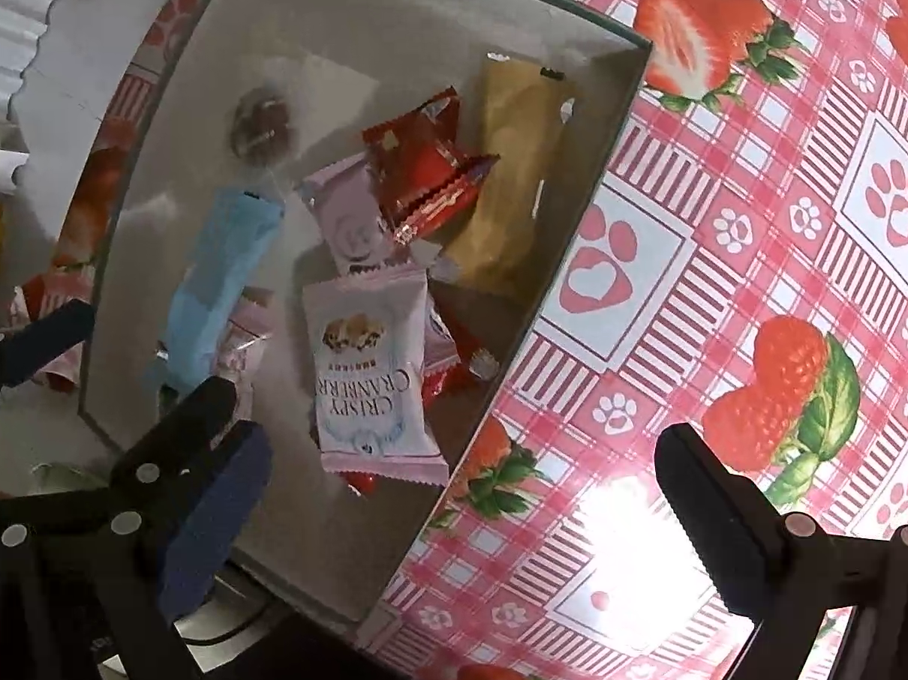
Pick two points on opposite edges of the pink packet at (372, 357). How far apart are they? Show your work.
Actual size ≈ 7.8 cm
Edges: (362, 273), (386, 475)
Size in pixels = √((386 − 362)² + (475 − 273)²) = 203 px
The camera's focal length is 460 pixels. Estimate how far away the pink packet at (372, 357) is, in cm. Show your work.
Distance from the camera = focal length × actual size / size in pixels = 460 × 7.8 / 203 = 17.7 cm
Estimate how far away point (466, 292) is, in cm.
18.0
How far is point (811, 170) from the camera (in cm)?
16.1
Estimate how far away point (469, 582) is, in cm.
20.2
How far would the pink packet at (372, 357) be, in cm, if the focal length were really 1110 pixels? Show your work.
Distance from the camera = focal length × actual size / size in pixels = 1110 × 7.8 / 203 = 42.7 cm
